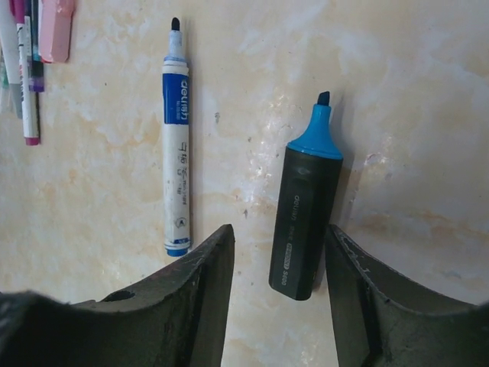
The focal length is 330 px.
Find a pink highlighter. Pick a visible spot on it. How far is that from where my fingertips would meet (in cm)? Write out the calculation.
Where the fingertips would meet: pixel (280, 231), depth ≈ 14.9 cm
Pink highlighter: pixel (60, 38), depth ≈ 24.5 cm
Forward = object depth - fingertip depth = 24.5 - 14.9 = 9.6 cm
Right of the fingertips ≈ -16.7 cm
Down from the fingertips ≈ -13.1 cm
Distance = sqrt(forward^2 + right^2 + down^2) = sqrt(9.6^2 + (-16.7)^2 + (-13.1)^2) = 23.3 cm
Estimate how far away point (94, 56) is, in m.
0.239
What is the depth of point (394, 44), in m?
0.135
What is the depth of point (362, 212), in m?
0.152
